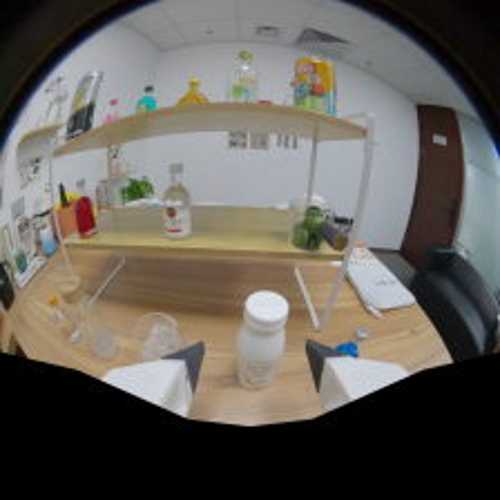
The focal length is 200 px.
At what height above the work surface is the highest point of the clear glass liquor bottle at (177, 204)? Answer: Approximately 251 millimeters.
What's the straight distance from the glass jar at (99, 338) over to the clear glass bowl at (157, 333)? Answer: Approximately 98 millimeters.
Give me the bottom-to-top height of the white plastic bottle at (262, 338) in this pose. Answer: Approximately 154 millimeters.
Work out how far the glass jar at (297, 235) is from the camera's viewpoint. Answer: Approximately 242 millimeters.
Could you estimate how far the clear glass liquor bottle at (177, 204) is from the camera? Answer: Approximately 225 millimeters.
